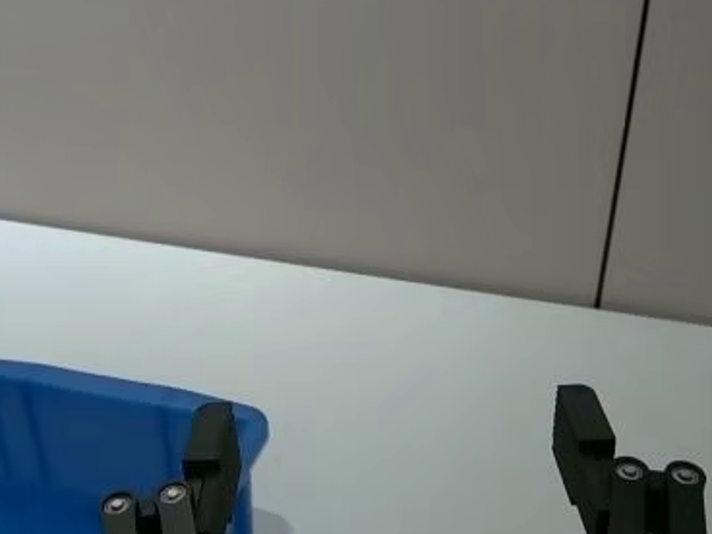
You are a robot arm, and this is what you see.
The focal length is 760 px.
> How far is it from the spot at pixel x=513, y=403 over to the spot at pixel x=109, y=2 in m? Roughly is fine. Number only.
0.42
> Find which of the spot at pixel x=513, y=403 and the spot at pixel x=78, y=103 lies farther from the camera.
spot at pixel x=78, y=103
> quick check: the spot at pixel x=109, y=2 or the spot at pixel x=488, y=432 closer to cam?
spot at pixel x=488, y=432
